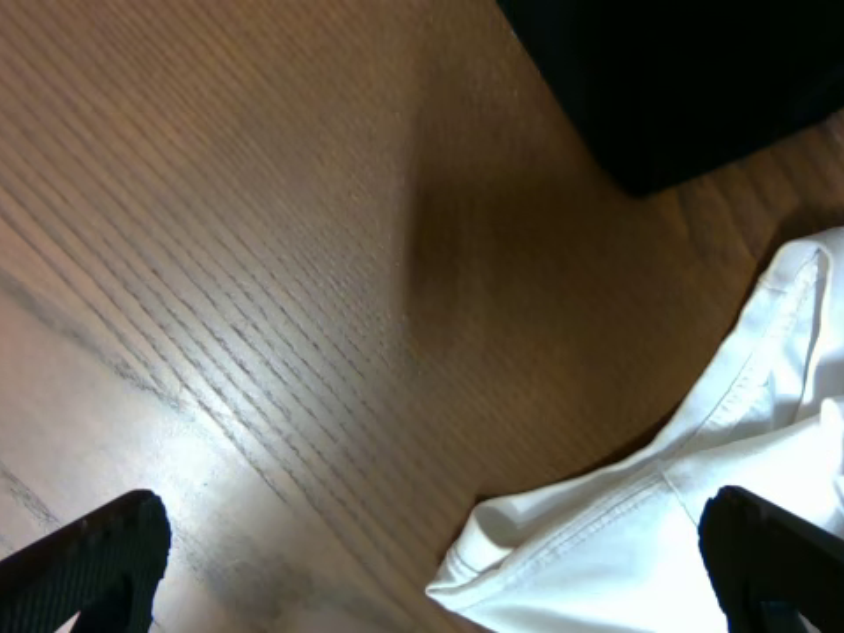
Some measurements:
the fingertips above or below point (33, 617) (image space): Above.
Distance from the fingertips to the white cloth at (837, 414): 19.8 centimetres.
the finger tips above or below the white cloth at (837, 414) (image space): Below.
